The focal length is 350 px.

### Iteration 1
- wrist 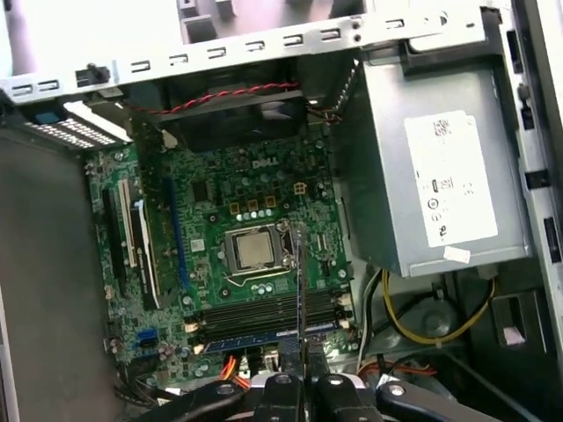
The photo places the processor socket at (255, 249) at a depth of 34.3cm.

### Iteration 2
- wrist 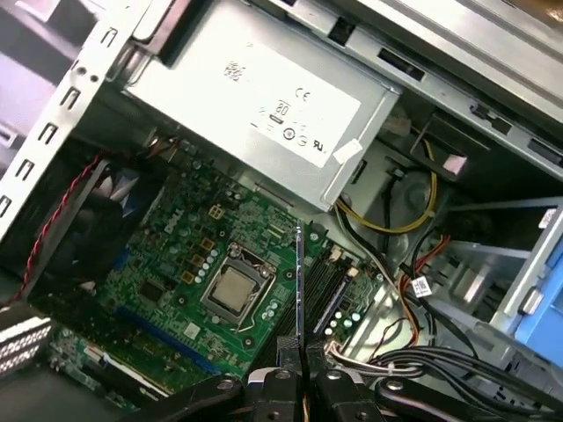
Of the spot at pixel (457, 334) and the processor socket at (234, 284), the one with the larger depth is the processor socket at (234, 284).
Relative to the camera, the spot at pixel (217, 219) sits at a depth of 33.0cm.

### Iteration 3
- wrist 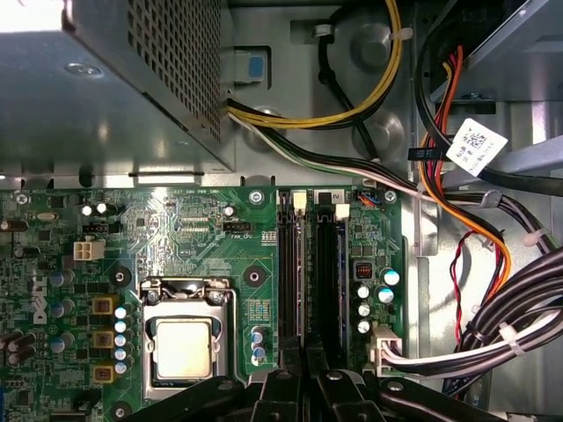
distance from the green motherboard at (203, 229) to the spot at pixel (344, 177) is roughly 8.3cm
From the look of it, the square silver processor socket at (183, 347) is 18.4cm from the camera.
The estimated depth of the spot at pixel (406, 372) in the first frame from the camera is 34.6cm.

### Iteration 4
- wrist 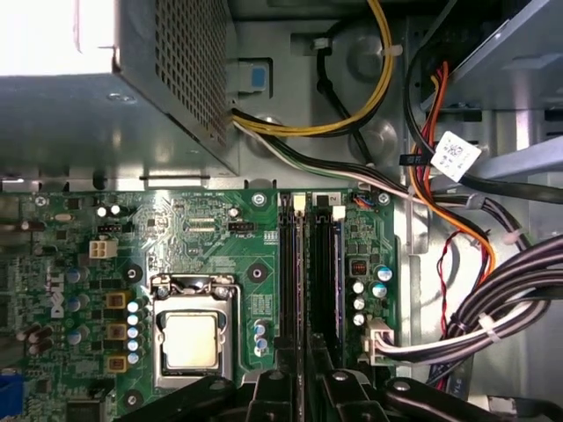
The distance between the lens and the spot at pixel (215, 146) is 15.3cm.

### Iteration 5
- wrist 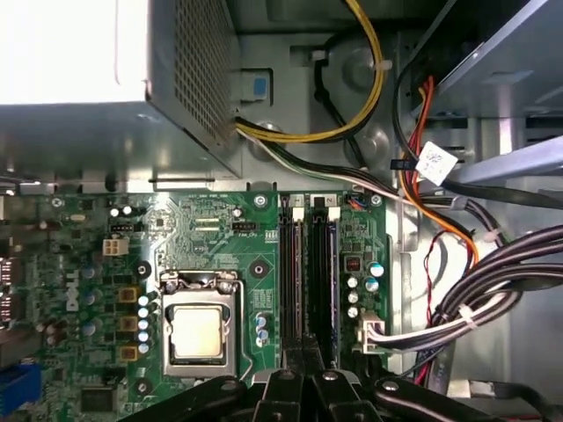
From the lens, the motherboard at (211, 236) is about 22.1cm away.
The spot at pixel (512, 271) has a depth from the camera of 14.9cm.
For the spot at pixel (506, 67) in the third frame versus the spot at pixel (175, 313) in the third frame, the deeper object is the spot at pixel (175, 313) in the third frame.
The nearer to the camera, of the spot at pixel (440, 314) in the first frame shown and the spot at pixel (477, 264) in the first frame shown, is the spot at pixel (477, 264) in the first frame shown.
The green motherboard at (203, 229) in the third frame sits 19.2cm from the camera.
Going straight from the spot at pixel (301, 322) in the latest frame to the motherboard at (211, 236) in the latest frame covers 7.7cm.
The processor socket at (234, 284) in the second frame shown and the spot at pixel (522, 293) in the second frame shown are 22.4cm apart.
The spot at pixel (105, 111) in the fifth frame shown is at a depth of 8.7cm.
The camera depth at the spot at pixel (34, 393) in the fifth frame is 21.7cm.
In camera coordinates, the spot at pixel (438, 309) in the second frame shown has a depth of 24.0cm.
